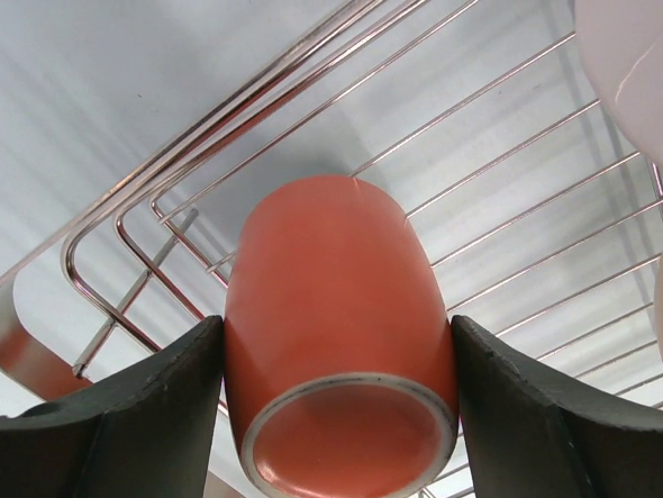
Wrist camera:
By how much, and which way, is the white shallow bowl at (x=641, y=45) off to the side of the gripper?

Right by 7.0 cm.

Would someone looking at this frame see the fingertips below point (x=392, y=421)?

No.

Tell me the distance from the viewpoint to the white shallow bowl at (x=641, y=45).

10.1 cm.

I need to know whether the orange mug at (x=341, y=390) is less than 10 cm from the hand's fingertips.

Yes.

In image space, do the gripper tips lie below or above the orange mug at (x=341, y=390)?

Above.

